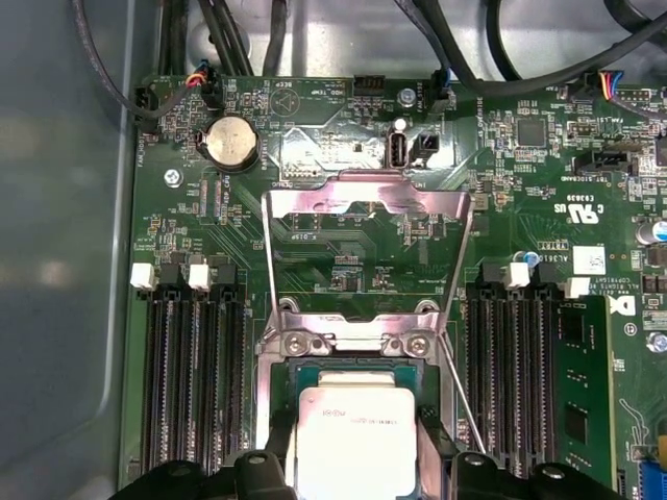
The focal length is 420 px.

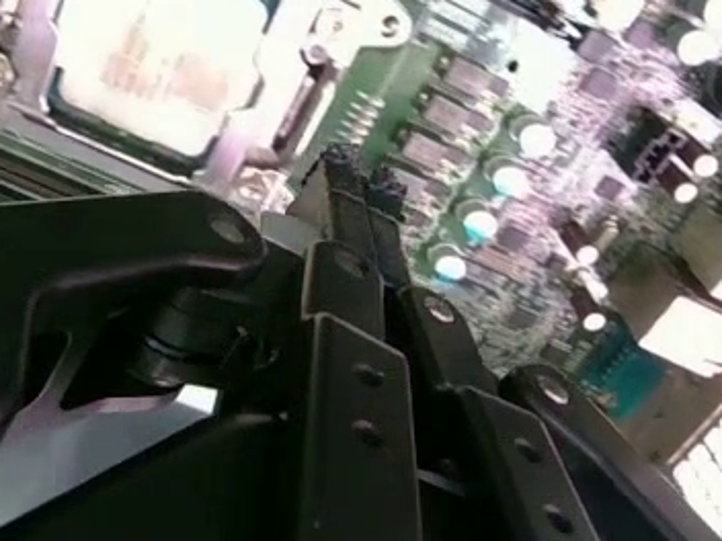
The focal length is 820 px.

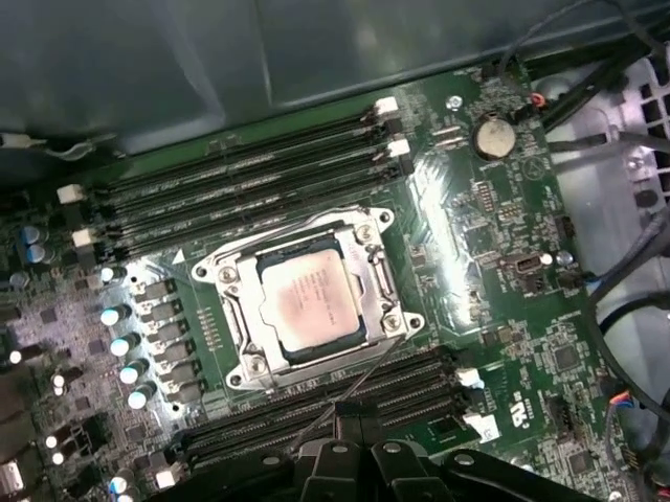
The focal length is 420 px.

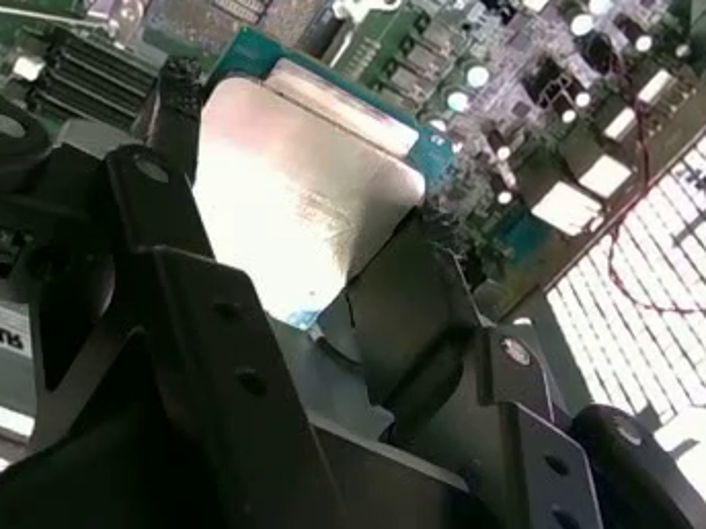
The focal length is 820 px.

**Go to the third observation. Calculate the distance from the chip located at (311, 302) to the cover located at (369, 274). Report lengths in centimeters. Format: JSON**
{"estimate_cm": 3.1}

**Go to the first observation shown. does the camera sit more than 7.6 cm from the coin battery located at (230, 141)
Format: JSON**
{"estimate": true}

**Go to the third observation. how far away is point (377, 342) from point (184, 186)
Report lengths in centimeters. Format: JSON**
{"estimate_cm": 12.1}

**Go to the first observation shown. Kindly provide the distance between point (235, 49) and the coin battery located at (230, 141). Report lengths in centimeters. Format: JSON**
{"estimate_cm": 5.1}

